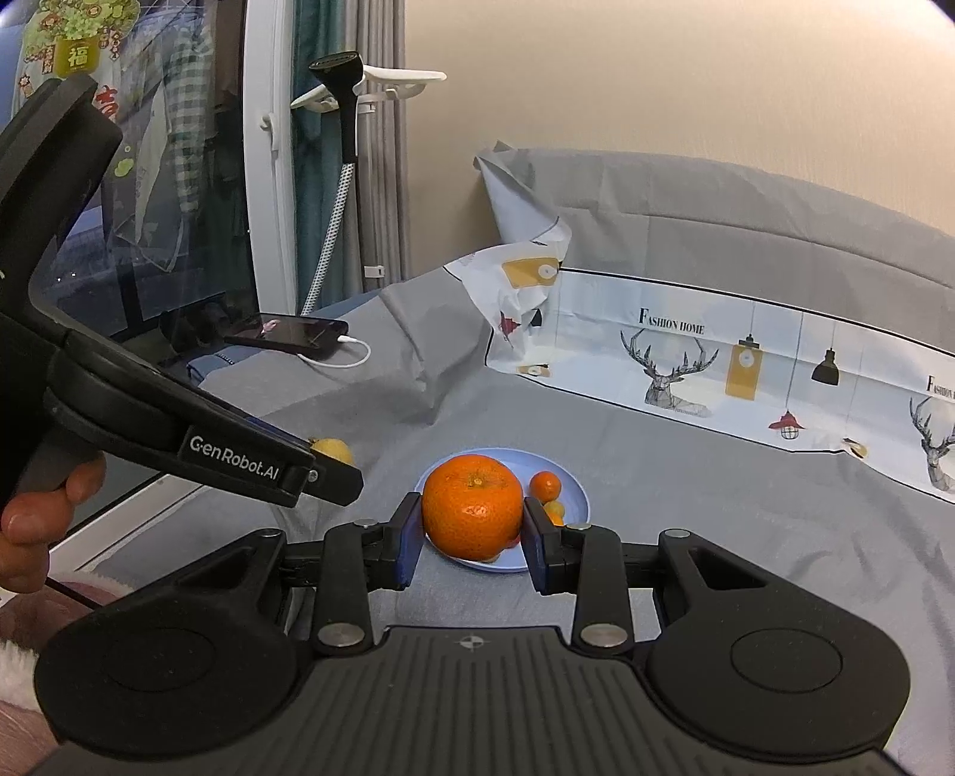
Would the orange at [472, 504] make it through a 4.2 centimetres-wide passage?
Yes.
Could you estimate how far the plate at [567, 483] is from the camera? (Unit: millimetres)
The depth of the plate at [567, 483] is 520 millimetres.
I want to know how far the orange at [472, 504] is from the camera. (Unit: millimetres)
Looking through the camera, the orange at [472, 504] is about 125 millimetres away.
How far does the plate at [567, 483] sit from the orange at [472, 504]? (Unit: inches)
Taking depth into account, the orange at [472, 504] and the plate at [567, 483] are 16.4 inches apart.
